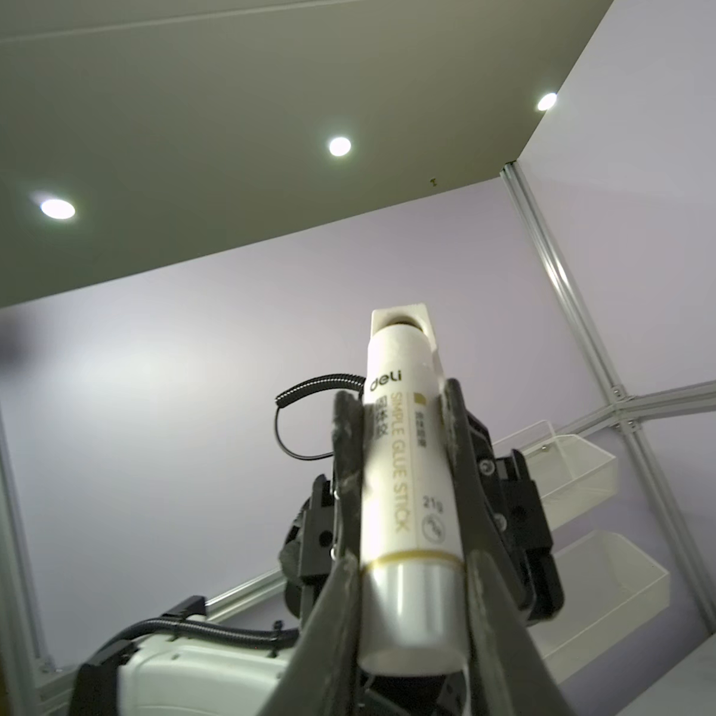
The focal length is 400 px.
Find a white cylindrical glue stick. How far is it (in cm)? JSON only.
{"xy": [414, 630], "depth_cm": 7.0}
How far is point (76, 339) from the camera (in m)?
0.695
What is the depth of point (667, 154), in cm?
58.7
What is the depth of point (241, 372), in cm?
73.1
